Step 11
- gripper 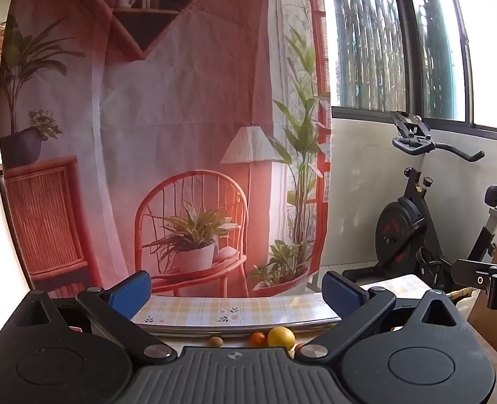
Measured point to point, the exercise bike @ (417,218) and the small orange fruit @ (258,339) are 1.116 m apart.
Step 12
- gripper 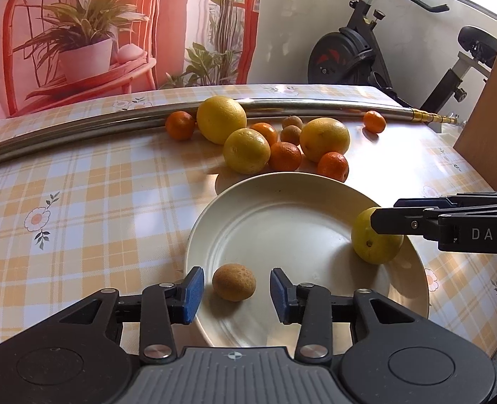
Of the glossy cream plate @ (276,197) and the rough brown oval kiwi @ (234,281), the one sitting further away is the glossy cream plate.
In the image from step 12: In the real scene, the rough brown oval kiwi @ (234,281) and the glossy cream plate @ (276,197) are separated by 0.110 m, point to point.
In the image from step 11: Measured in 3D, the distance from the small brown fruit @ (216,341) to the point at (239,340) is 0.055 m.
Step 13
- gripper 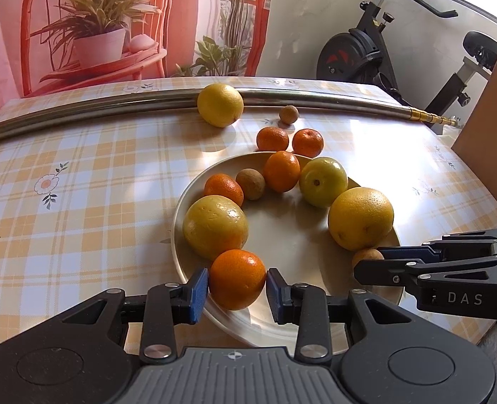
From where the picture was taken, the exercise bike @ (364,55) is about 1.043 m away.
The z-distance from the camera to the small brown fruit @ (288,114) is 0.356 m.
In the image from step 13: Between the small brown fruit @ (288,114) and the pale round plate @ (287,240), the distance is 0.204 m.
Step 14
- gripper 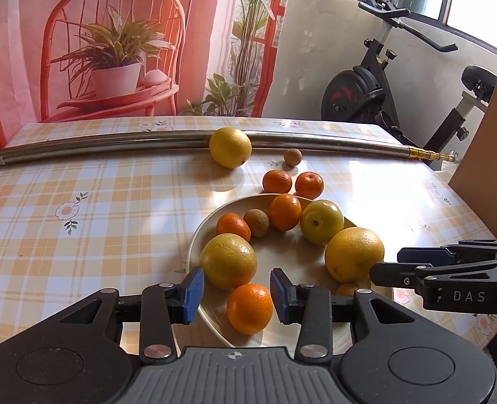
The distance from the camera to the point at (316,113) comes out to 1.655 m.
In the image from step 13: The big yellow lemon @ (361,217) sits 0.196 m from the camera.
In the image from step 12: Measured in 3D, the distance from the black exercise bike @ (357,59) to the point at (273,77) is 0.589 m.
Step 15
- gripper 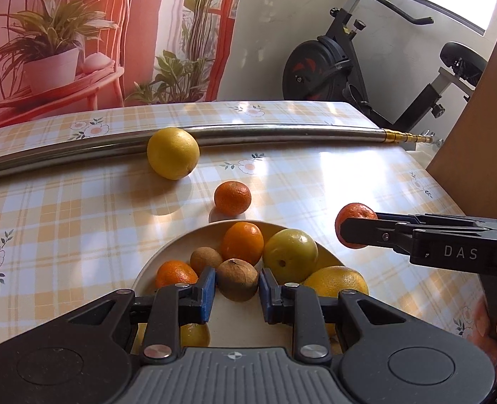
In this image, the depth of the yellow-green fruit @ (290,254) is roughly 0.208 m.
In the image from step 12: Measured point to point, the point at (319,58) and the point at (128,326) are 1.511 m apart.
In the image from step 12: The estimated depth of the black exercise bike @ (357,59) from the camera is 1.018 m.
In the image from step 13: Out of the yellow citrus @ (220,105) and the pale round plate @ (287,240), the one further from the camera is the yellow citrus.
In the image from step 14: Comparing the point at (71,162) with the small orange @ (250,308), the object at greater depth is the point at (71,162).
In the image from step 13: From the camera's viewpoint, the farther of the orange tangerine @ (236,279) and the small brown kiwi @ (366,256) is the small brown kiwi.
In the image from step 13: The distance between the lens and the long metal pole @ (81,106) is 0.294 m.
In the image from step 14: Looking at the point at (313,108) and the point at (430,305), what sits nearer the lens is the point at (430,305).
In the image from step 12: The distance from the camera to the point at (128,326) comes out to 0.152 m.
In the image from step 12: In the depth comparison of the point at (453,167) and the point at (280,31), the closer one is the point at (453,167).
